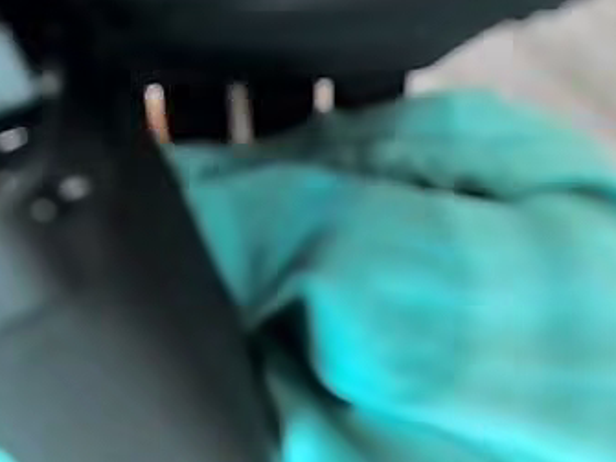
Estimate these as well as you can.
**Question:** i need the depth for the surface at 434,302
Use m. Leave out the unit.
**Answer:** 0.081

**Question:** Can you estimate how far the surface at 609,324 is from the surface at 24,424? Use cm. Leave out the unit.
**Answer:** 7.7

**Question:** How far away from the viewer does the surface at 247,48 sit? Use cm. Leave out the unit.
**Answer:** 5.9

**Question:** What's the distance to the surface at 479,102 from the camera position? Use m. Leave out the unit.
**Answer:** 0.101

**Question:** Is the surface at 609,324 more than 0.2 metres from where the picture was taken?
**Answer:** No

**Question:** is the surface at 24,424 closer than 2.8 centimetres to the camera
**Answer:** No

